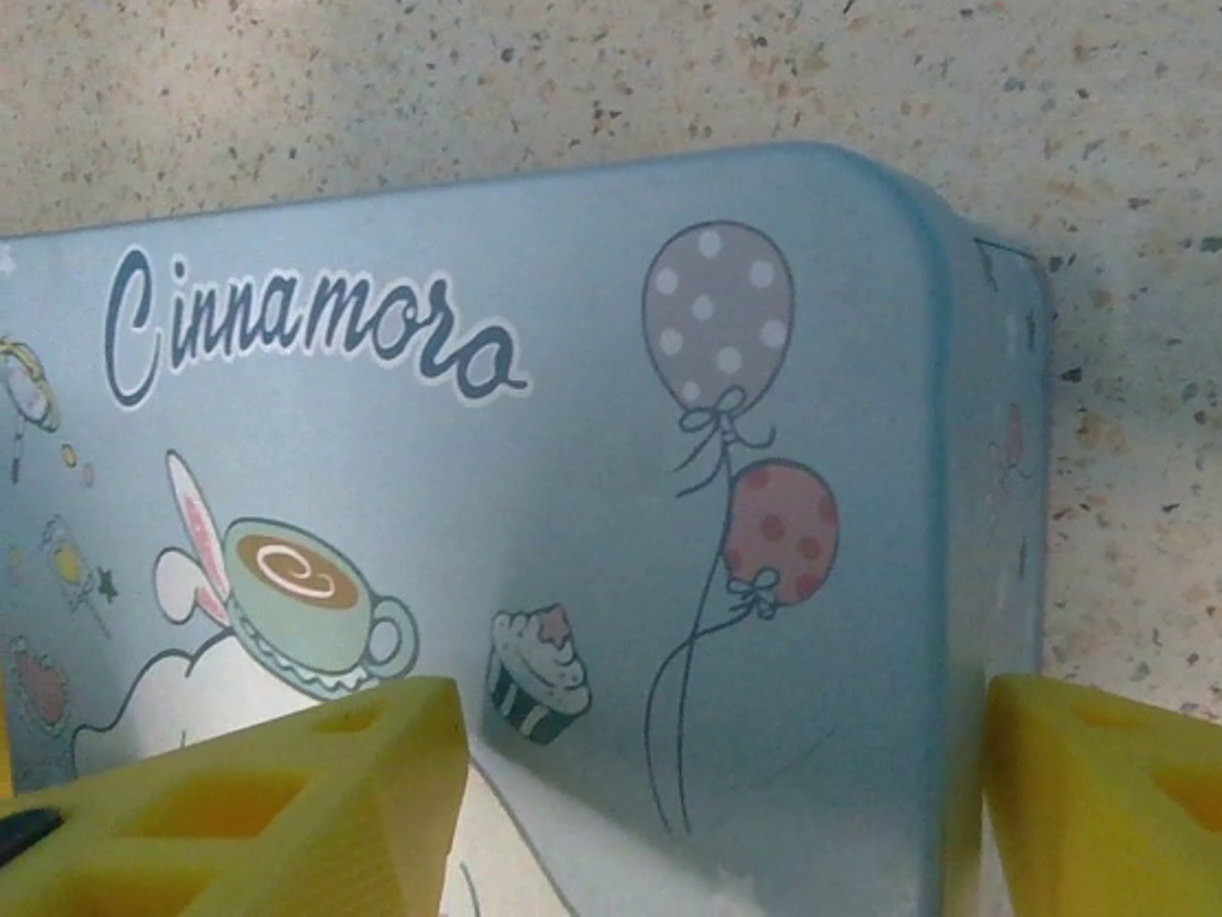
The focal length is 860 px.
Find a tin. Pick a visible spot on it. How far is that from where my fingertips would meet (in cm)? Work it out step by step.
Where the fingertips would meet: at (719, 717), depth ≈ 9.3 cm
Tin: at (552, 524), depth ≈ 8.8 cm
Ahead = object depth - fingertip depth = 8.8 - 9.3 = -0.5 cm
Right of the fingertips ≈ -1.7 cm
Down from the fingertips ≈ -2.2 cm
Total distance = √(ahead² + right² + down²) = √((-0.5)² + (-1.7)² + (-2.2)²) = 2.8 cm
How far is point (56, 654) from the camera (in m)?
0.148
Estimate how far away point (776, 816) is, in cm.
7.8
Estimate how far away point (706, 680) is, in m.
0.080
